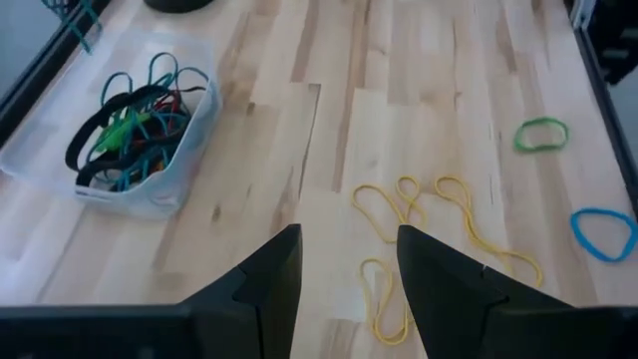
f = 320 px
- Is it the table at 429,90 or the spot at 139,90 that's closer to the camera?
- The spot at 139,90
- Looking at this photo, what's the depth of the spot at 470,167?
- Roughly 371 millimetres
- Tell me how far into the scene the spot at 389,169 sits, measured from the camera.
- Roughly 369 millimetres
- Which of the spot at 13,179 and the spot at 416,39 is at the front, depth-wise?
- The spot at 13,179
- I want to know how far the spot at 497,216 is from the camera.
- Roughly 342 millimetres
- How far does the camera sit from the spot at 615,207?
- Roughly 346 millimetres
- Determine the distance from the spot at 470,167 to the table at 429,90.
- Roughly 121 millimetres
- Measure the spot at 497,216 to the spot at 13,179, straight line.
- Roughly 538 millimetres
